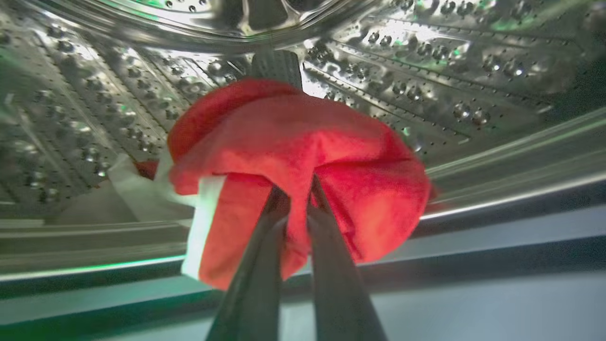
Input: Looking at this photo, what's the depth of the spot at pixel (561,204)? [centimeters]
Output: approx. 10.7cm
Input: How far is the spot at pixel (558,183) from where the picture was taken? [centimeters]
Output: approx. 10.6cm
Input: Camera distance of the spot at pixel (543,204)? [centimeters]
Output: approx. 11.0cm
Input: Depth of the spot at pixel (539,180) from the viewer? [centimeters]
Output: approx. 11.1cm
